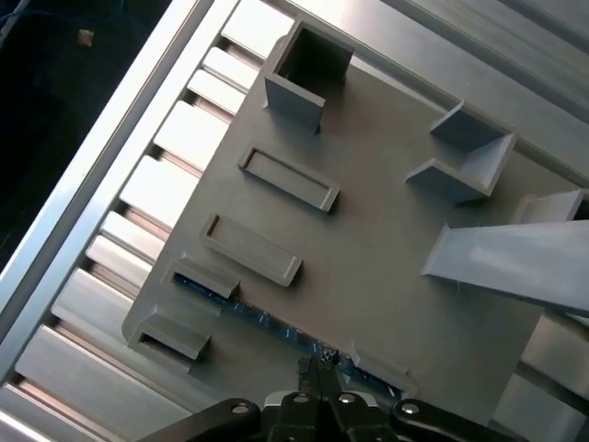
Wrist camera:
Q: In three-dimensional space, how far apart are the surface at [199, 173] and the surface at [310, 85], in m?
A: 0.085 m
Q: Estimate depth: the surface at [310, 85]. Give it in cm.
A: 21.7 cm
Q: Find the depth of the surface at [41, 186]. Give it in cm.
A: 101.5 cm
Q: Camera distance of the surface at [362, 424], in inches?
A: 3.7 in
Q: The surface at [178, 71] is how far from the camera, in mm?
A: 222 mm
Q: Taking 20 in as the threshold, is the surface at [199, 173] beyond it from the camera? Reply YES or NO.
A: NO
